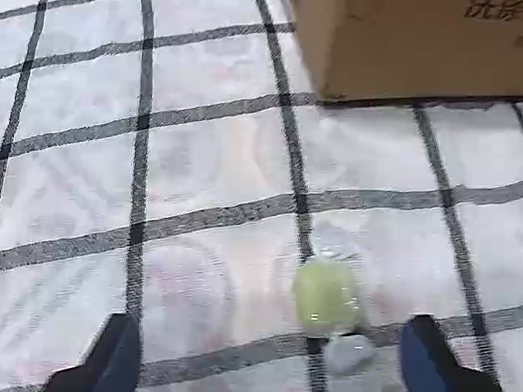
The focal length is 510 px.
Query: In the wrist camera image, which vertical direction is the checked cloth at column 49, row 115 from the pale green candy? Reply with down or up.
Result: Up
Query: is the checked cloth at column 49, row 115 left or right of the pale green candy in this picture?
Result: Left
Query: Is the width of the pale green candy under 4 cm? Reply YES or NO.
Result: YES
